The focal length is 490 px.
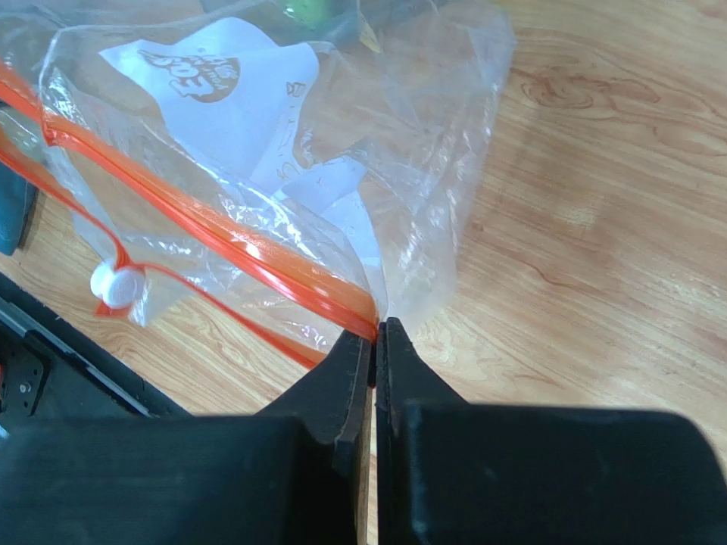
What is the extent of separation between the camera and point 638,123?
0.976 feet

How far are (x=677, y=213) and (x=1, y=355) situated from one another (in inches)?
25.78

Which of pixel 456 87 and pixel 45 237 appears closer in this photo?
pixel 456 87

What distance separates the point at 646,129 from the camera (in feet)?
0.971

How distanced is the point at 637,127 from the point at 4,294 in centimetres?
64.2

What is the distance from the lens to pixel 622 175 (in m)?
0.302

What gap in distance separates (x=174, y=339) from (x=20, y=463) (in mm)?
449

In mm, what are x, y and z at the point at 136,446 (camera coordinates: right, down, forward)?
(-16, 12, 34)

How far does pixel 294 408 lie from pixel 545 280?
27.6 cm

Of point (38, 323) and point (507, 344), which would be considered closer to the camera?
point (507, 344)

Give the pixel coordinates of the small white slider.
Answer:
(116, 284)

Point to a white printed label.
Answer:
(213, 85)

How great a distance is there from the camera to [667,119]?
29.1cm

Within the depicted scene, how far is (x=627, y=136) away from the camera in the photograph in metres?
0.300

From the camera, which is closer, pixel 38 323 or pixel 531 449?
pixel 531 449

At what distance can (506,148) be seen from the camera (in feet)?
1.081

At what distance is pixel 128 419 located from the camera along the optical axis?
1.38 inches

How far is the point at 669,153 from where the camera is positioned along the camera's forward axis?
29.1 centimetres

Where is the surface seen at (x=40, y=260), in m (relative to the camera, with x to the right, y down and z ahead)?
(-0.345, -0.013, 0.524)
